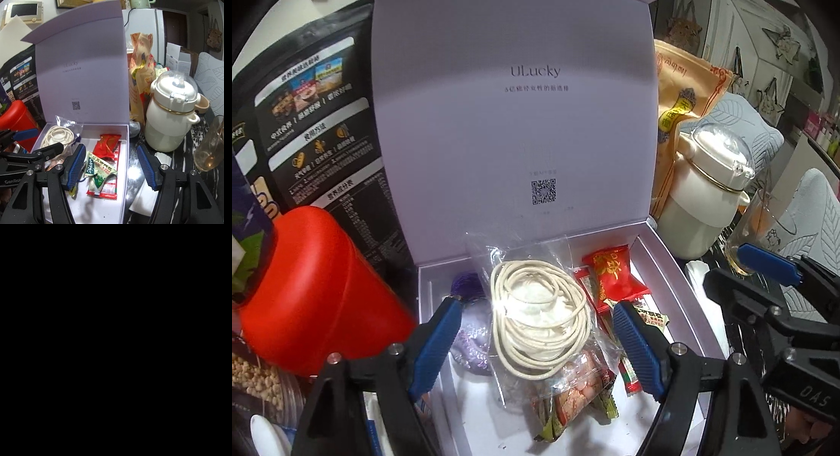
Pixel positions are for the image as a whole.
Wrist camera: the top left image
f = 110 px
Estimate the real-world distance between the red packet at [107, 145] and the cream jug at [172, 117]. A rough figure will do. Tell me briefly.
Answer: approx 0.13 m
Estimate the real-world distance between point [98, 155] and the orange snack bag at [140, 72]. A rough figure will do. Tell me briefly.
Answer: approx 0.18 m
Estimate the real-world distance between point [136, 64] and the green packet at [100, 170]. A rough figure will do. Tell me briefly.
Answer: approx 0.21 m
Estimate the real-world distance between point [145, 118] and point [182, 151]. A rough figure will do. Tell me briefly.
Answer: approx 0.13 m
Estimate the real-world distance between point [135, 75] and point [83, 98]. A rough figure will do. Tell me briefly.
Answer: approx 0.11 m
